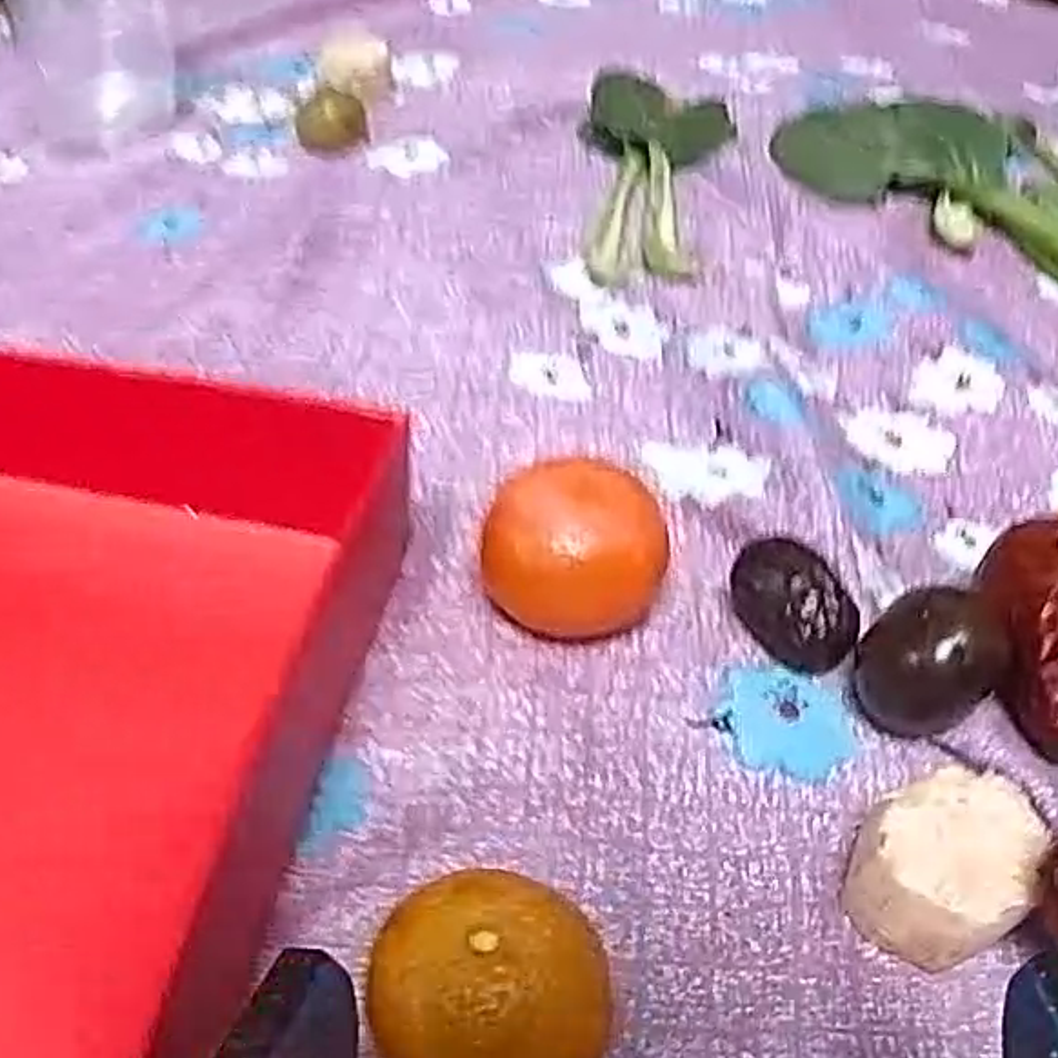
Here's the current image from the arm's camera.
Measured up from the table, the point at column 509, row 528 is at 2 cm.
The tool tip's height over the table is 3 cm.
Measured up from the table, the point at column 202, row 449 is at 2 cm.
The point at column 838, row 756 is 0 cm above the table.
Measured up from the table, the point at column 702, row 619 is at 0 cm.
